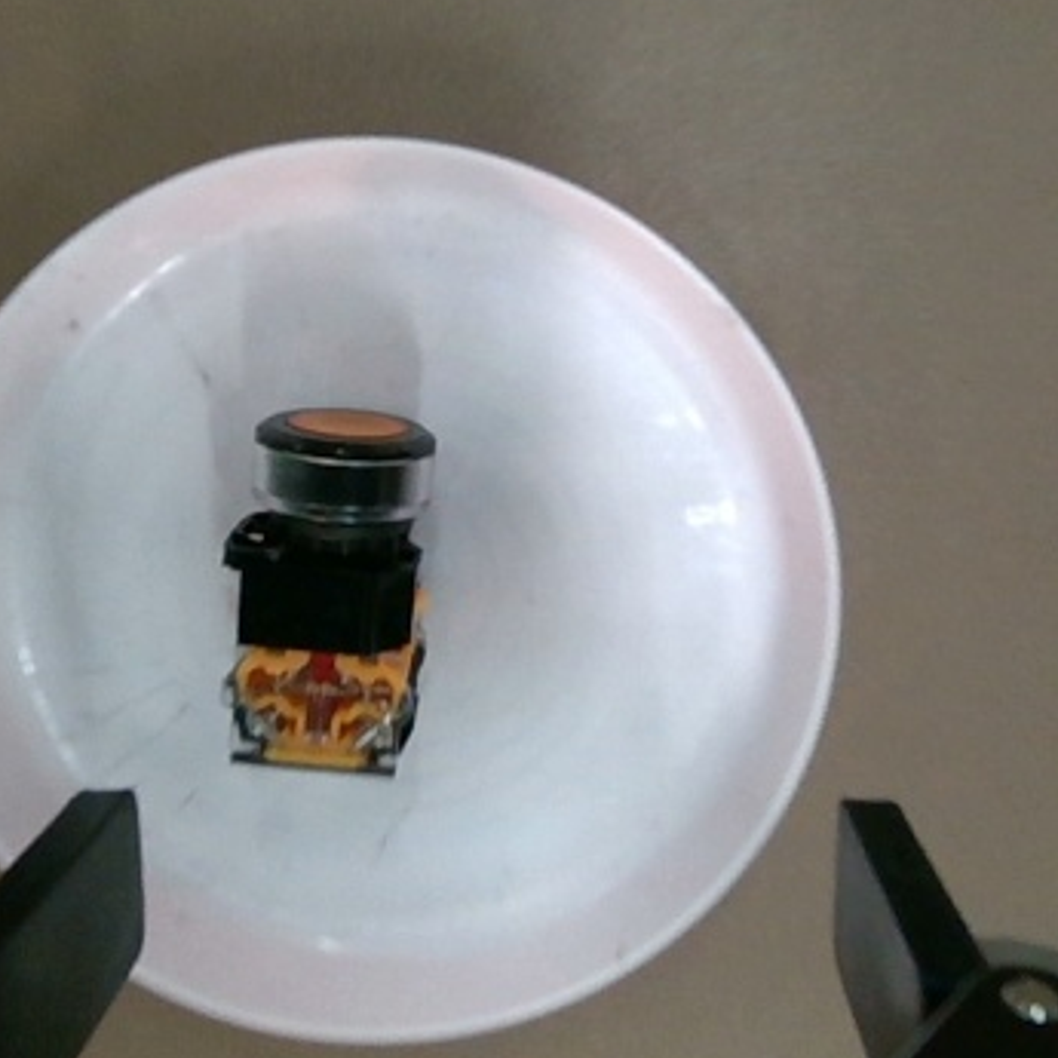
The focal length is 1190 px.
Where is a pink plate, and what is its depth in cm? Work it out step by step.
Pixel: (617, 581)
Endpoints: (19, 288), (727, 891)
Apparent size = √((727 - 19)² + (891 - 288)²) = 930 px
Actual size ≈ 18.5 cm
Distance = focal length × actual size / apparent size = 1190 × 18.5 / 930 = 23.7 cm
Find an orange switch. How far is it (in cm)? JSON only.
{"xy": [332, 581], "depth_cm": 22.3}
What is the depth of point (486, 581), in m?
0.247
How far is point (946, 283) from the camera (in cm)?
24.8
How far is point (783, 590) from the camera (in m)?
0.244
